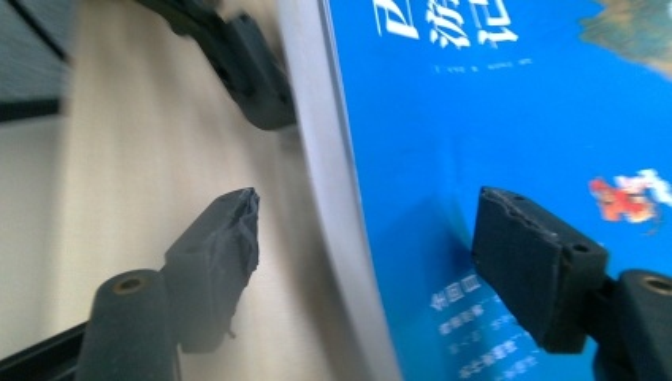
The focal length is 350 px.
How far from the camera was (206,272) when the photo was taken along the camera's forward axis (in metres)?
0.067

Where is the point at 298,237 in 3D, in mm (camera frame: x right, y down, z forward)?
(-14, 19, 139)

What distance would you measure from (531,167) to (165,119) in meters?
0.168

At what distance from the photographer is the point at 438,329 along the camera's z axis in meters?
0.096

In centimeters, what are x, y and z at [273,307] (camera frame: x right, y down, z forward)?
(-2.2, 4.2, 12.6)

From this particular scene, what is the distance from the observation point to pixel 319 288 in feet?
0.428

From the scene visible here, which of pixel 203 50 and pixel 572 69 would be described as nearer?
pixel 203 50

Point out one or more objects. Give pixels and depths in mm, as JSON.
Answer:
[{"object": "blue cover", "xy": [476, 119], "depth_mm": 157}]

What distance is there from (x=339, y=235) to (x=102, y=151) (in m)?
0.114

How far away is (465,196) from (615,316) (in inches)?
2.80

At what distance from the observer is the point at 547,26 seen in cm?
20.7

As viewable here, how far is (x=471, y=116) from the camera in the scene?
6.12 inches

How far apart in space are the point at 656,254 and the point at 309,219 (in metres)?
0.151

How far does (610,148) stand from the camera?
0.570 feet

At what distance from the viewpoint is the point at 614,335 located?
2.44 inches

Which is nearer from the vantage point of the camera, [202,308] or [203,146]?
[202,308]

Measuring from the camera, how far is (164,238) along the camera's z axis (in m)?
0.131
